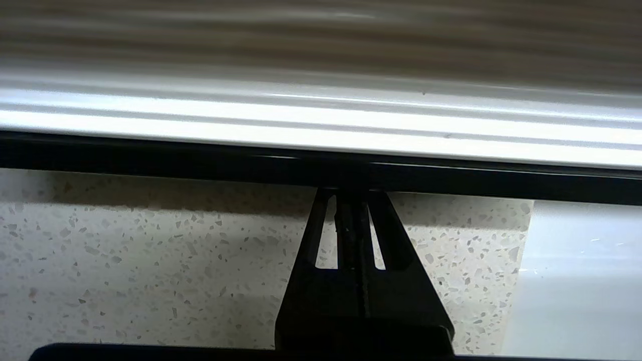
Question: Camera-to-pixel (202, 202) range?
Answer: 15.4 centimetres

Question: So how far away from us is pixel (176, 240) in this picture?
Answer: 15.9 centimetres

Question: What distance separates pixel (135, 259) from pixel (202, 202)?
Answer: 4.7 centimetres

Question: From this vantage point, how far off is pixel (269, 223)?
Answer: 15.7 centimetres

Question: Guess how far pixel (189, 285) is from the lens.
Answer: 16.5 centimetres

